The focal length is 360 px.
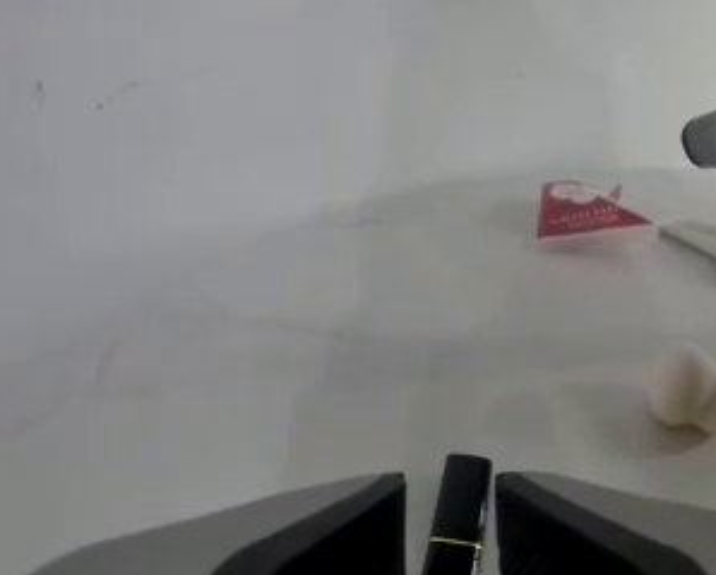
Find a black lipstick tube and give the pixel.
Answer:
[452, 554]

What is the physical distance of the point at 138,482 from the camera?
0.564 feet

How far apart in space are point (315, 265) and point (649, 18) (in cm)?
59.3

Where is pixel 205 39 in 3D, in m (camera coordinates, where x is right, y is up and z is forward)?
(-0.145, 0.222, 0.290)

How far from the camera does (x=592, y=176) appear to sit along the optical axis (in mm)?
391

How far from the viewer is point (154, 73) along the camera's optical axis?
0.291 m

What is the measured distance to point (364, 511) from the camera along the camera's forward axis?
0.243ft

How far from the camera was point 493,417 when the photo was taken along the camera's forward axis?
165 millimetres

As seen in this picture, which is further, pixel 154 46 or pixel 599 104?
pixel 599 104

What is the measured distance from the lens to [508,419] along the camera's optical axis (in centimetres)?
16.2

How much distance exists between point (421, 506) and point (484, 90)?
42.1 centimetres

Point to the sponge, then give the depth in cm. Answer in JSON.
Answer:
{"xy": [700, 390], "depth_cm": 11.8}

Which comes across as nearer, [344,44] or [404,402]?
[404,402]

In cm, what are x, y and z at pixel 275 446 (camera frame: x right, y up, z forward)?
(-4.4, -8.1, 17.8)

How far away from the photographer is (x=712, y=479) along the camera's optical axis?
104 mm

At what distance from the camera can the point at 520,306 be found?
22.5 cm

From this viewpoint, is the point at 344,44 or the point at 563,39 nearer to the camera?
the point at 344,44

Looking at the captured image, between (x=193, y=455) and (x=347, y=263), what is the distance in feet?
0.610

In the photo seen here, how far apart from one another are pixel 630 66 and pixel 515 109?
0.226 metres
